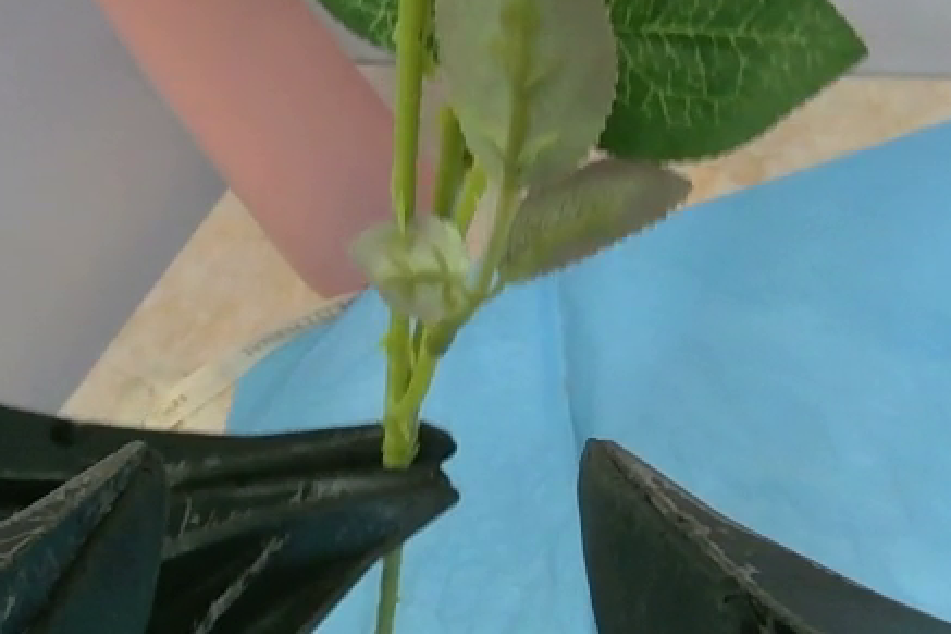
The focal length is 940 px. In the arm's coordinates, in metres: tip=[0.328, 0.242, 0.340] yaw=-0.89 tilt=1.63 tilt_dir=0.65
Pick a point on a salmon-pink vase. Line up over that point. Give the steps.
Salmon-pink vase: pixel (270, 96)
Where the gripper would land: below the picture
Gap right in the picture ≈ -0.144 m
Gap up in the picture ≈ 0.394 m
Picture right, in the arm's axes = (cos(yaw), sin(yaw)) = (cos(-0.89), sin(-0.89)) = (0.629, -0.777)
Picture up, in the arm's axes = (-sin(yaw), cos(yaw)) = (0.777, 0.629)
Move = gap right * picture right + gap up * picture up = -0.144 * (0.629, -0.777) + 0.394 * (0.777, 0.629) = (0.216, 0.360) m
New position = tip + move = (0.328, 0.242) + (0.216, 0.360) = (0.544, 0.602) m
Distance to move = sqrt(0.216^2 + 0.360^2) = 0.420 m
Lined up to begin with (within 0.02 m)? 0.420 >= 0.02, so no
